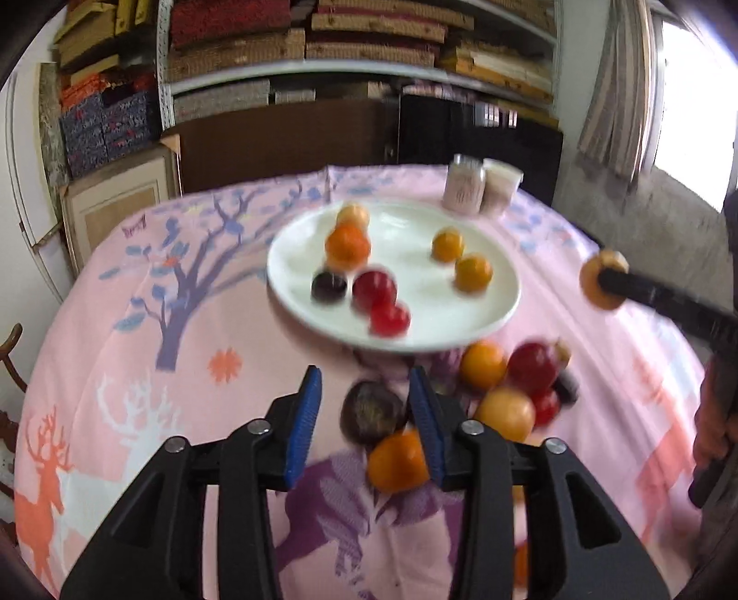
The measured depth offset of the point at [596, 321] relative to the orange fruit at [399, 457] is 4.8in.
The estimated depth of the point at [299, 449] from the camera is 3.0in.
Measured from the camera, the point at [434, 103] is 34.9in away.
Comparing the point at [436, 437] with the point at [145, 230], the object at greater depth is the point at [145, 230].
